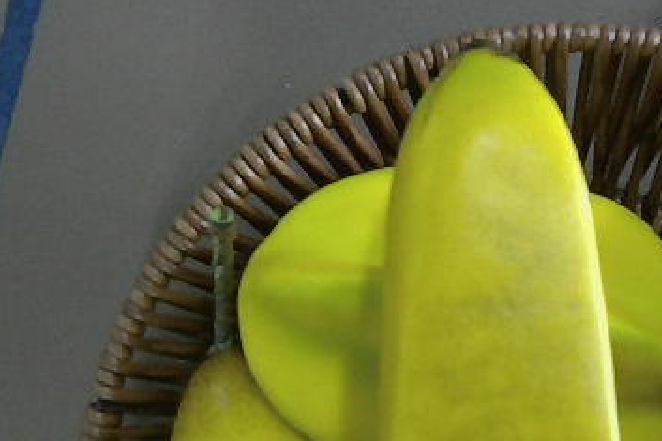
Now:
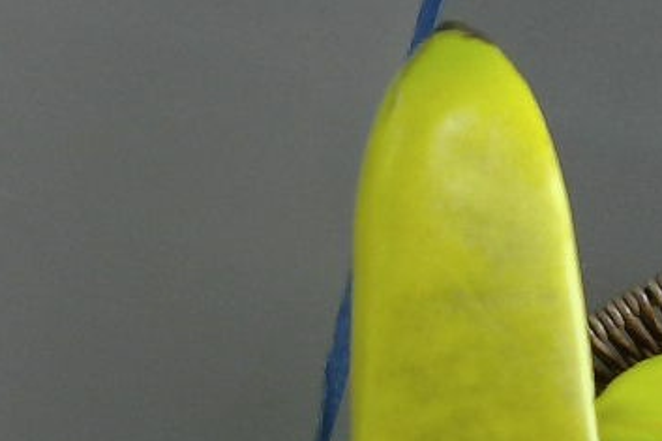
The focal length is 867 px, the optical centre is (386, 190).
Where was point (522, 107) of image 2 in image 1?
moved
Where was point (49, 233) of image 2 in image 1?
out of view
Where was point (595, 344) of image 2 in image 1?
[275, 165]
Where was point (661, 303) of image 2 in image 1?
[359, 108]
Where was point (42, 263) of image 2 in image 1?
out of view
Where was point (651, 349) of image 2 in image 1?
[351, 169]
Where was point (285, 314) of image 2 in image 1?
out of view
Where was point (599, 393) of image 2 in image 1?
[281, 231]
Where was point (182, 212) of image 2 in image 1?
out of view
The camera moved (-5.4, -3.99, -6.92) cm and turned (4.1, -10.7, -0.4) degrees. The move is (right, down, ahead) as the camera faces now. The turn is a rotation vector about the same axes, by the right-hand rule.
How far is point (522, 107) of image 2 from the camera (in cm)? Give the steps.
Match in image 1: it moved, so can't triangulate
Depth ≈ 13.8 cm
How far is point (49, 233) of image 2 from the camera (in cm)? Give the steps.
Match in image 1: out of view, so can't triangulate
Depth ≈ 37.1 cm
